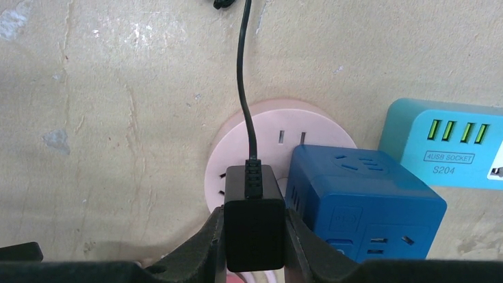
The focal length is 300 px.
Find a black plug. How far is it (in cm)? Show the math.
Location: (254, 215)
Opposite edges: (224, 218), (285, 218)
Size in the image = 285 - 224 = 61 px
Real size: about 2.6 cm
Depth = focal length * real size / size in the image = 300 * 2.6 / 61 = 12.8 cm
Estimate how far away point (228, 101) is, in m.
0.191
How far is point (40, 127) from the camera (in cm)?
19.0
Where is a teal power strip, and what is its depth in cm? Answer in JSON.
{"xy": [464, 145], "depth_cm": 18.0}
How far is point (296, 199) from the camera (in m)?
0.172
